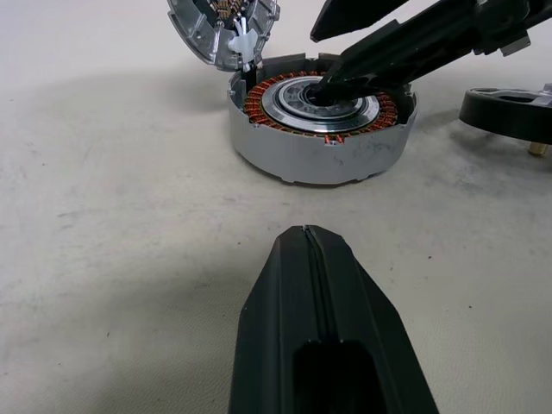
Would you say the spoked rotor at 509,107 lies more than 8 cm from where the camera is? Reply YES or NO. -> YES
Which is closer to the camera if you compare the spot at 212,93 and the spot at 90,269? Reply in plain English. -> The spot at 90,269, it seems.
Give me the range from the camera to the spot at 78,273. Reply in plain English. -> The spot at 78,273 sits about 12.0 cm away.
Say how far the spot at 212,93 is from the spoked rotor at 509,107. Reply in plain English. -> The distance is about 16.4 cm.
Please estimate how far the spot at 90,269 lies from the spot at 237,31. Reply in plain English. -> Somewhere around 13.4 cm.
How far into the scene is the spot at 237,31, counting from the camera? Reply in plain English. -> It's roughly 17.4 cm from the lens.
